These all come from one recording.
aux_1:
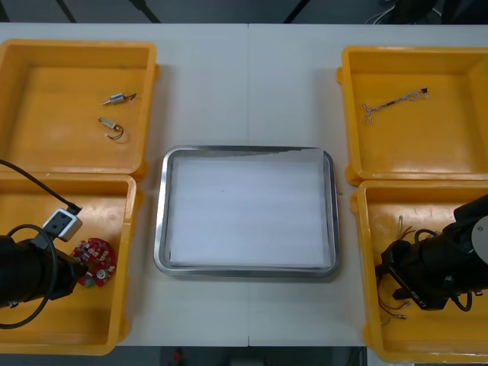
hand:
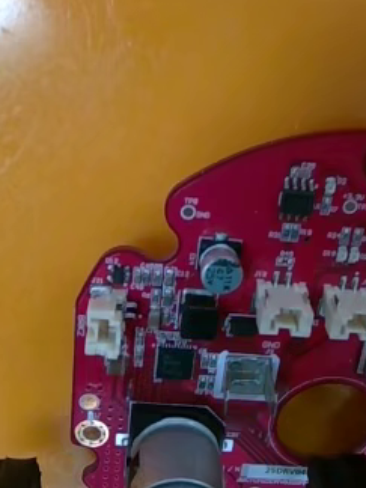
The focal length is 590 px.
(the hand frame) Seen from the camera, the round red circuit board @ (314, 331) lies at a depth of 100 millimetres.
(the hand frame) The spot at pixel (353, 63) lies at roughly 99 millimetres from the camera.
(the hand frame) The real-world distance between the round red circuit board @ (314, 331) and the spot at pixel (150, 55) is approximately 54 millimetres.
